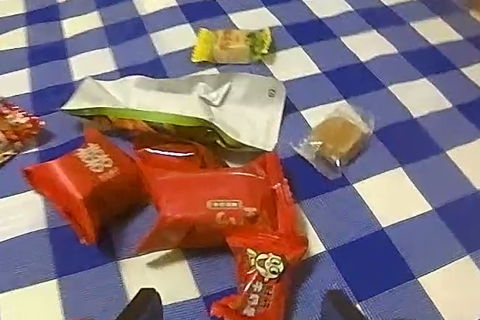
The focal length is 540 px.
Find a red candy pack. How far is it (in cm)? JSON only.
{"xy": [95, 183], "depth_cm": 21.2}
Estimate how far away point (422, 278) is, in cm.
20.5
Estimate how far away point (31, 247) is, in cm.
22.1
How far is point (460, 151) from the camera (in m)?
0.255
